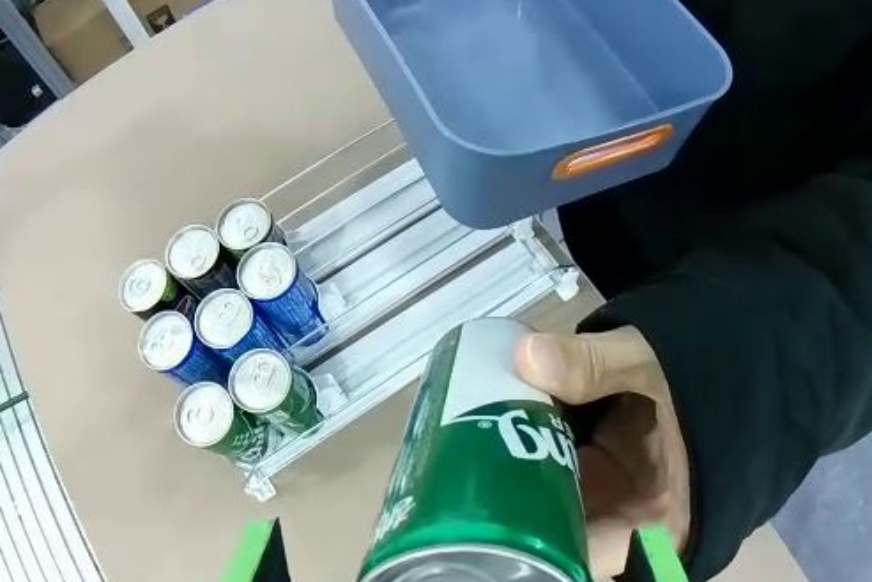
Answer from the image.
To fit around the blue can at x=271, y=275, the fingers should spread 5.0 centimetres.
